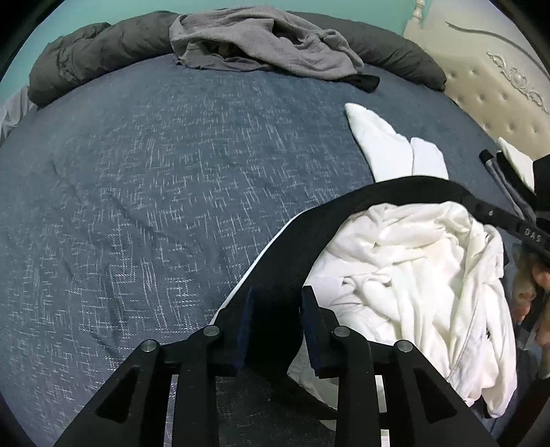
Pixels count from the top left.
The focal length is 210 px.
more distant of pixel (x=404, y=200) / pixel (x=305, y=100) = pixel (x=305, y=100)
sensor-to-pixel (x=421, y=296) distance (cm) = 13.7
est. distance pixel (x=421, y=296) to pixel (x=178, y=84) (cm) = 45.7
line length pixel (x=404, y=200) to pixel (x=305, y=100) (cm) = 24.5
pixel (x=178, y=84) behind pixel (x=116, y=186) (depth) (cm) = 12.2
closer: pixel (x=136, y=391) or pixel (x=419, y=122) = pixel (x=136, y=391)
